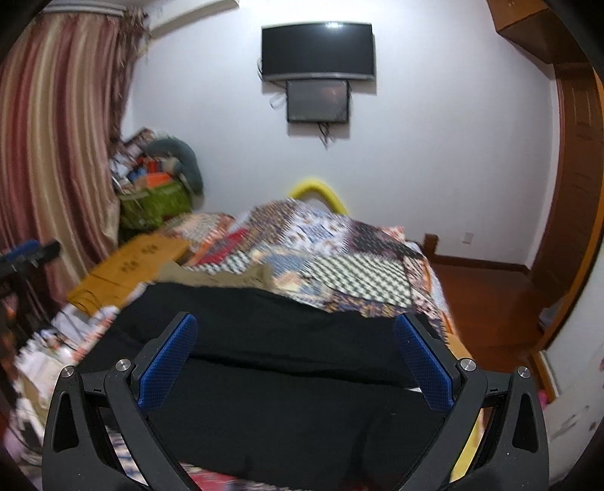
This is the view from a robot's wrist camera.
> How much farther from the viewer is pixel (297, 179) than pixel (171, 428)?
54.7 inches
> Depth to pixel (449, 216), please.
56.8 inches
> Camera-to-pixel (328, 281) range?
20.7 inches
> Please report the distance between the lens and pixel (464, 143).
45.8 inches
